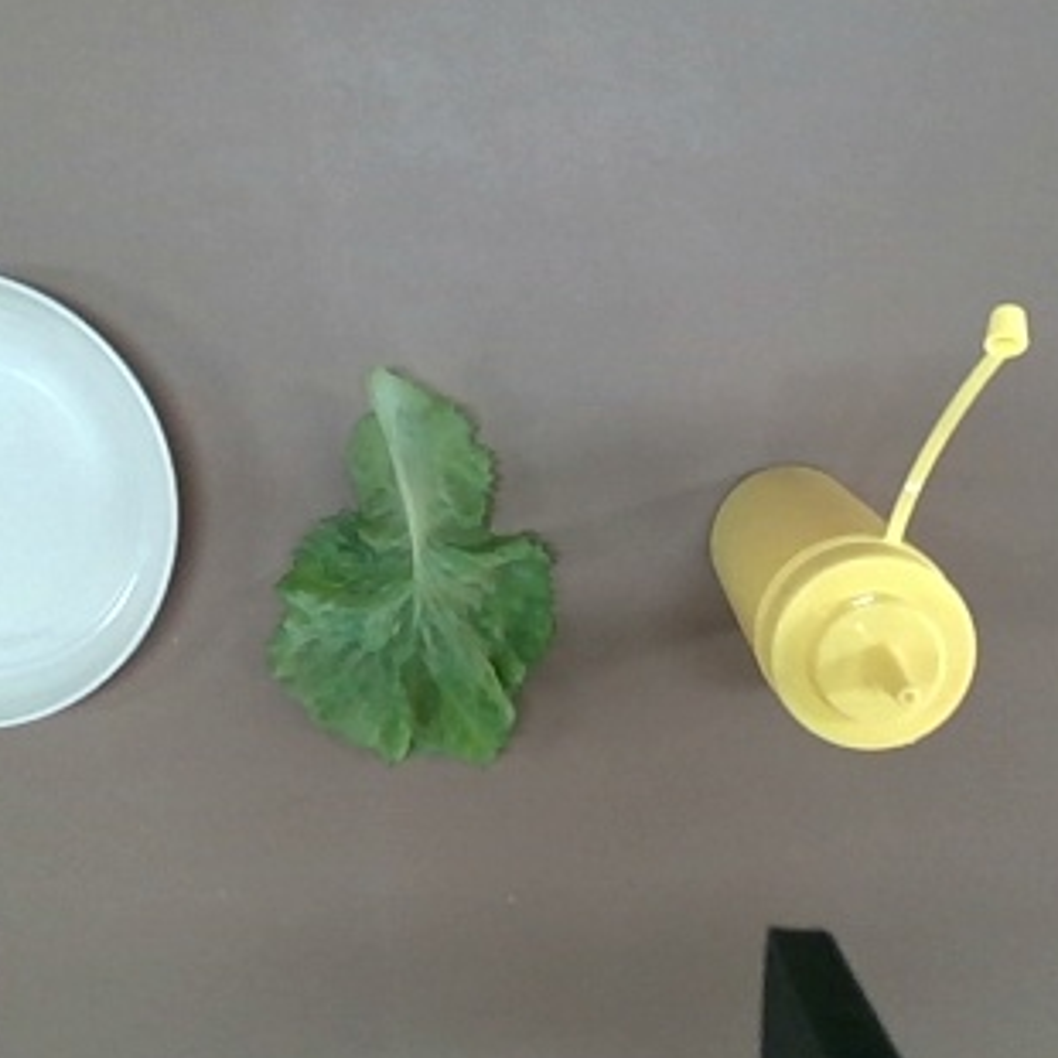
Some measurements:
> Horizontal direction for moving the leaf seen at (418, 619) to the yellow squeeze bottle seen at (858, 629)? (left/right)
right
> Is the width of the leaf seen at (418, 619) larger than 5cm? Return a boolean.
true
